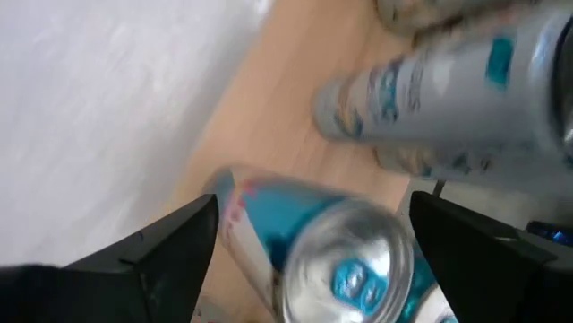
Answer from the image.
> What's the difference between how far point 455,137 is and how far point 195,227 is from the camera in centimetres?
approx. 5.3 centimeters
> Is point 24,21 in excess of 60 centimeters from the lens?
nope
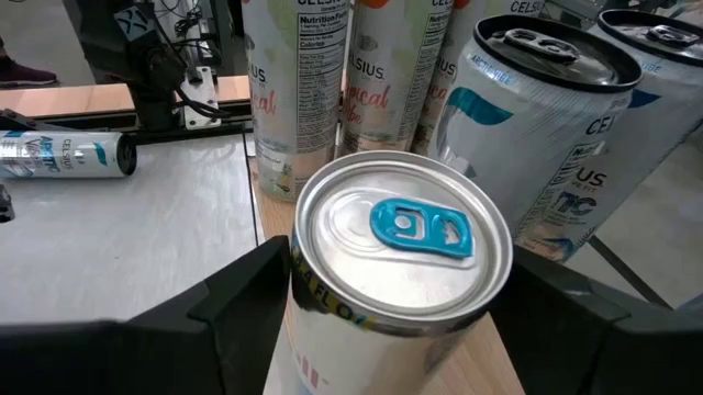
> What's the difference between how far point 219,42 is and how far point 181,245 is from the camera in centimetres?
approx. 148.5 centimeters
> Is point 506,362 in excess of 30 centimeters from the lens?
nope
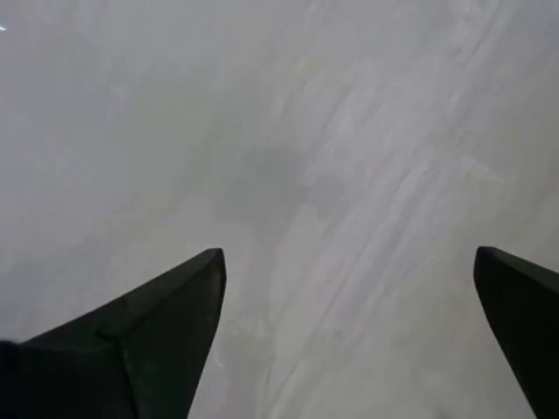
> Is point 285,244 in excess of 20 centimeters from the lens?
yep
